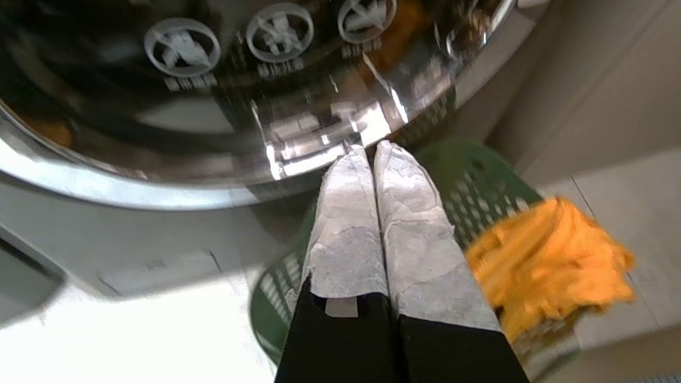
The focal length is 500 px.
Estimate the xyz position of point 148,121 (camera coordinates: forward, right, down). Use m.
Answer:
(0.416, -0.161, -0.059)

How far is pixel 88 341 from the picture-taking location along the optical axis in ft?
2.594

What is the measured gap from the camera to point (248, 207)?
24.56 inches

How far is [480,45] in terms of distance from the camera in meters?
0.508

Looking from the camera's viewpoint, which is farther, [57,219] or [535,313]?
[535,313]

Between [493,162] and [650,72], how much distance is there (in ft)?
0.755

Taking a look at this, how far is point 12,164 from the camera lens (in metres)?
0.395

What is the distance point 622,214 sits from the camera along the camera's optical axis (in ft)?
3.177

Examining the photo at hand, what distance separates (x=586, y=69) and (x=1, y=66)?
613 millimetres

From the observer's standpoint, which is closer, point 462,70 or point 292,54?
point 292,54

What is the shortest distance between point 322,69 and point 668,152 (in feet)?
2.910

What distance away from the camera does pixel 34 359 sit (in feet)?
2.538

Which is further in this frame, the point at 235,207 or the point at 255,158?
the point at 235,207

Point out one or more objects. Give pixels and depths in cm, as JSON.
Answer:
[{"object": "pale floor", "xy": [68, 372], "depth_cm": 76.9}, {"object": "green laundry basket", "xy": [482, 190], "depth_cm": 70.7}]

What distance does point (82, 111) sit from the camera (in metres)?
0.374

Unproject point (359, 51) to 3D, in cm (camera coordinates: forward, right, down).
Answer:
(44.4, 1.6, -12.5)

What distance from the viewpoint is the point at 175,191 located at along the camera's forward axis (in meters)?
0.503

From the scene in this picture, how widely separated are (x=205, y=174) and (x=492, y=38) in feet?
1.050
